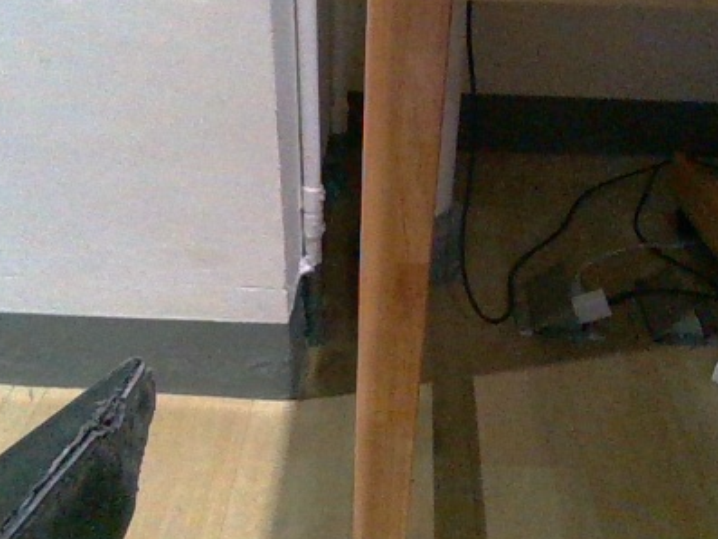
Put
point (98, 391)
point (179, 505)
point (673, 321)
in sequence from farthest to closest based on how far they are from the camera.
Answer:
point (673, 321) > point (179, 505) > point (98, 391)

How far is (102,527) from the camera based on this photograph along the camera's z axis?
8.9cm

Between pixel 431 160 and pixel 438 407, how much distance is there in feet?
1.784

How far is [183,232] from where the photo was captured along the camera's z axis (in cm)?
74.2

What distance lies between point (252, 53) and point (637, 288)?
69.1 cm

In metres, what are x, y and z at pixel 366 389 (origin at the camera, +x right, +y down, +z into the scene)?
(0.005, 0.075, 0.457)

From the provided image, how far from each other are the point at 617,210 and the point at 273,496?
0.791 meters

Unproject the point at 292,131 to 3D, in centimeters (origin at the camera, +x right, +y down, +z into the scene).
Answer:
(-6.7, -13.9, 72.3)

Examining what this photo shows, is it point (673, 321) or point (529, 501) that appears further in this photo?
point (673, 321)

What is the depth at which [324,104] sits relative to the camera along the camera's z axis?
80.9 centimetres

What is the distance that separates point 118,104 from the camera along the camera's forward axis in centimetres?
66.5

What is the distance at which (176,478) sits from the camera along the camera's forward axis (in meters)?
0.783

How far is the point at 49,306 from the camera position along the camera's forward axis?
79.9cm

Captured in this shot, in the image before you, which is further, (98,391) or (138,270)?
(138,270)

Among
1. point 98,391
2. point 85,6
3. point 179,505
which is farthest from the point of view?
point 179,505

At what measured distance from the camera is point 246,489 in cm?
77.2

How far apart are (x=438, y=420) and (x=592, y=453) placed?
172mm

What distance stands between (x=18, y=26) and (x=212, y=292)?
0.315 meters

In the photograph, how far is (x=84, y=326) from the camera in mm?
811

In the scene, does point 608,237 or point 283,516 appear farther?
point 608,237

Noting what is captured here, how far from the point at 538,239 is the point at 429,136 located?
0.855 metres

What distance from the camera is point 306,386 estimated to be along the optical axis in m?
0.903

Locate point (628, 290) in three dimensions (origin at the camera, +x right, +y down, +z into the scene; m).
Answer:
(0.395, 0.030, 1.051)
